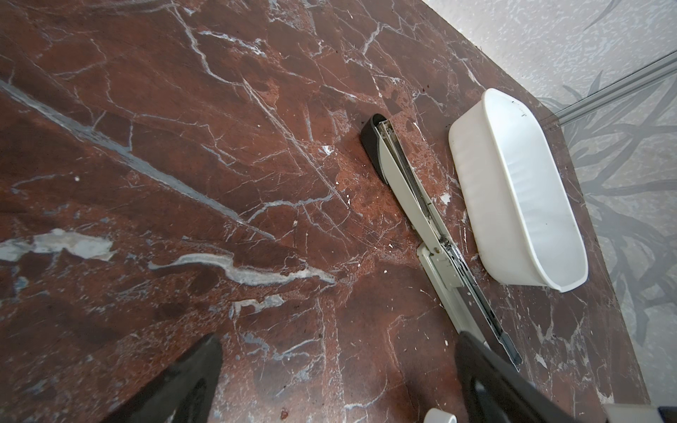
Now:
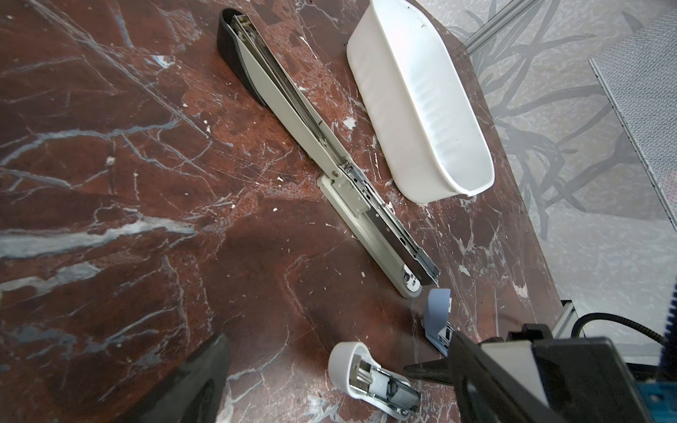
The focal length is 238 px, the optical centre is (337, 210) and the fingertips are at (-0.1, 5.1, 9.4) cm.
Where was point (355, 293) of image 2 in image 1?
[438, 359]
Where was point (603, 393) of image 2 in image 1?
out of view
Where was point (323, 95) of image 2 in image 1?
[426, 173]
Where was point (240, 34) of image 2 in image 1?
[382, 133]
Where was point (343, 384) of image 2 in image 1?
out of view
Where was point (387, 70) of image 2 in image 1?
[490, 161]
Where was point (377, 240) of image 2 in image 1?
[462, 313]
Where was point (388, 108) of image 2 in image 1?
[486, 193]
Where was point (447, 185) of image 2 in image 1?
[538, 276]
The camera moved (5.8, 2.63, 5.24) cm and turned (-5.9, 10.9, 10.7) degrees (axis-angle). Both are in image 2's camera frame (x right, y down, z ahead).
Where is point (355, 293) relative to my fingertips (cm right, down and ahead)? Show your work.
Same point in image 1: (438, 359)
Lens distortion: small
With the camera's turn undone = (438, 359) rotated by (5.9, -10.9, -10.7) degrees = (405, 304)
Shift in x = 405 − 355 = 50 px
Pixels from centre = 405 − 337 = 68 px
Depth = (focal length × move right − pixels from centre × move ahead) / shift = (238 × 5.8 − 68 × 5.24) / 50 = (1380.4 − 356.32) / 50 = 1024.08 / 50 = 20.5 cm
Right of the camera ≈ 1.5 cm
Down from the camera ≈ 6.7 cm
From the fingertips = (right, down, depth) − fingertips = (1.5, 6.7, 20.5) − (-0.1, 5.1, 9.4) = (1.6, 1.6, 11.1) cm
Between the fingers? no
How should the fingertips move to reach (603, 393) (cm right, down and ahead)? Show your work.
Same point in image 1: out of view, so can't triangulate
Depth ≈ 8.1 cm
Right of the camera ≈ 9.0 cm
Down from the camera ≈ 5.8 cm
From the fingertips = (right, down, depth) − fingertips = (9.0, 5.8, 8.1) − (-0.1, 5.1, 9.4) = (9.1, 0.7, -1.3) cm
Between the fingers? no
